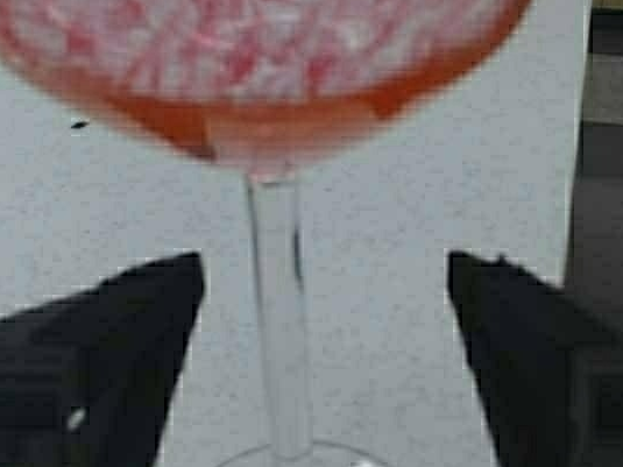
How much farther off is pixel (577,65) than pixel (257,391)?
(a) 0.21 m
(b) 0.44 m
Answer: a
What is the distance between the camera and pixel (451,393)?
(a) 0.95 m
(b) 0.23 m
(c) 1.94 m
(d) 0.46 m
Answer: b
If I'm looking through this camera, how far away is pixel (433,150)?
(a) 0.88 m
(b) 0.36 m
(c) 0.56 m
Answer: b
Determine whether pixel (204,407) is positioned farther from the camera than pixel (604,128).
(a) No
(b) Yes
Answer: a
